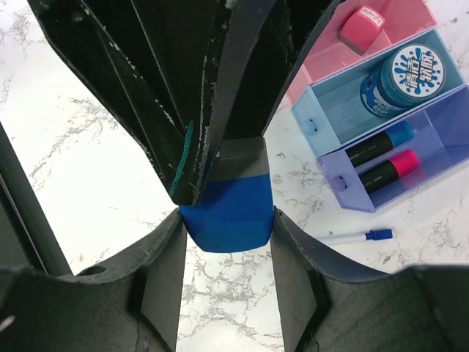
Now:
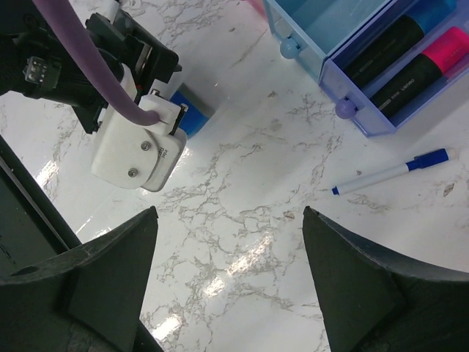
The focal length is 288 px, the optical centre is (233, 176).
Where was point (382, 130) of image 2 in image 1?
[362, 207]
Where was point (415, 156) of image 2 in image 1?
[371, 230]
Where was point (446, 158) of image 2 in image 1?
[390, 237]
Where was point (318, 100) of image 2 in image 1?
[313, 170]
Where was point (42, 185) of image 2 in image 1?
[29, 173]
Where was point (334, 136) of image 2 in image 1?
[319, 200]
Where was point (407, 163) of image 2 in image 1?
[366, 234]
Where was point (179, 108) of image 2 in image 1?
moved
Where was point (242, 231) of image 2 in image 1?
[228, 261]
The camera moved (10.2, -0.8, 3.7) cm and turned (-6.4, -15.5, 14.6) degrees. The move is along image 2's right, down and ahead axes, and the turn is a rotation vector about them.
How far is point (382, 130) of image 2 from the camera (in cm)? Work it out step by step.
In image 1: (362, 207)
Lens distortion: small
Without the rotation = (362, 207) rotated by (6.4, 15.5, -14.6) degrees = (471, 127)
Disparity in x = 471 - 382 = 89 px
Pixels from centre = 471 - 233 = 238 px
Depth = (focal length * move right - pixels from centre * move ahead) / disparity = (288 * 10.2 - 238 * 3.7) / 89 = (2937.6 - 880.6) / 89 = 2057 / 89 = 23.1 cm
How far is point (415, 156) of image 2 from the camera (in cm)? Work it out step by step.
In image 1: (371, 230)
Lens distortion: small
Without the rotation = (371, 230) rotated by (6.4, 15.5, -14.6) degrees = (489, 150)
Disparity in x = 489 - 415 = 74 px
Pixels from centre = 489 - 233 = 256 px
Depth = (focal length * move right - pixels from centre * move ahead) / disparity = (288 * 10.2 - 256 * 3.7) / 74 = (2937.6 - 947.2) / 74 = 1990.4 / 74 = 26.9 cm
